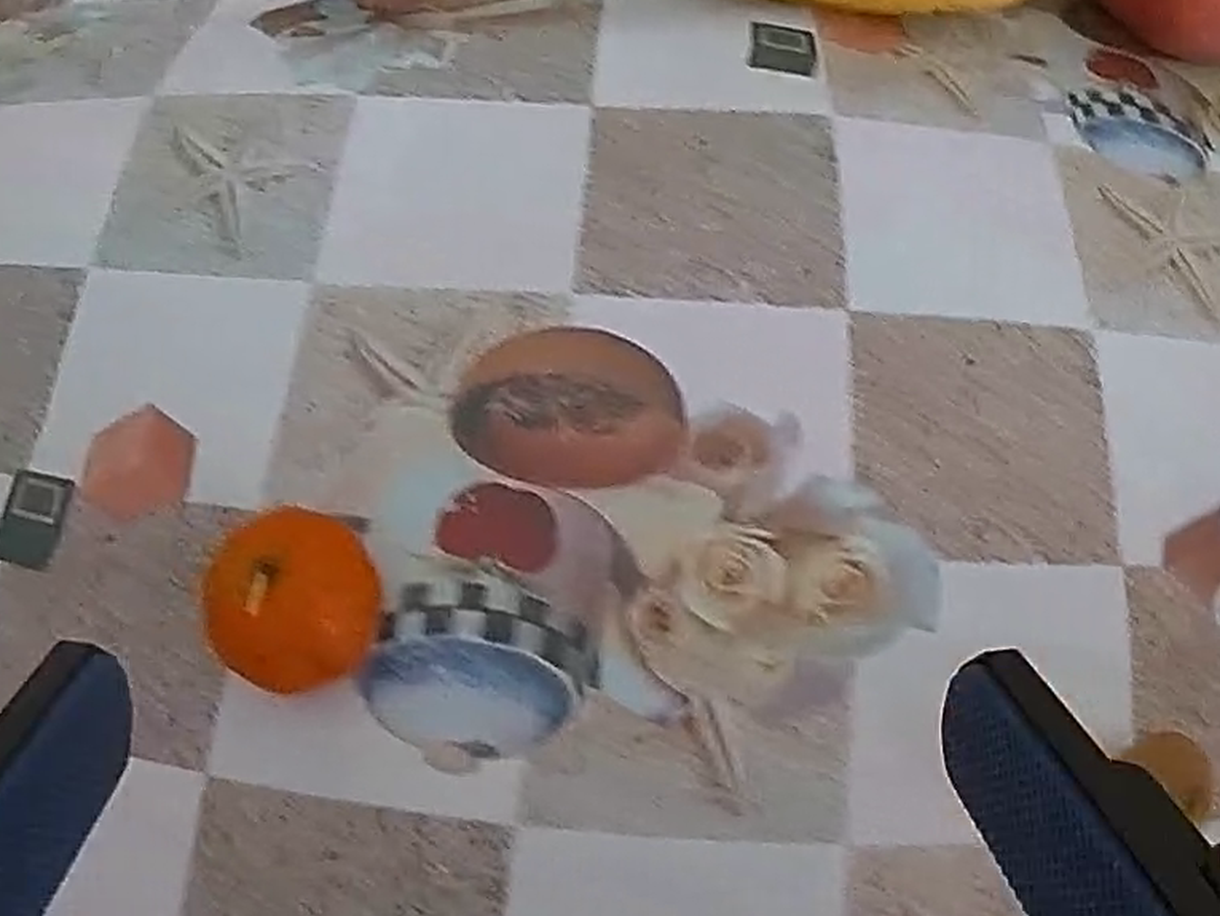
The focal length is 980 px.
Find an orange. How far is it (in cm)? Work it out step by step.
Position in the image: (294, 581)
Endpoints: (250, 521), (330, 681)
Apparent size = √((330 - 250)² + (681 - 521)²) = 179 px
Real size ≈ 3.5 cm
Depth = focal length × real size / apparent size = 980 × 3.5 / 179 = 19.2 cm
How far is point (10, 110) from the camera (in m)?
0.288
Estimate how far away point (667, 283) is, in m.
0.239
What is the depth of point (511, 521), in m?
0.214
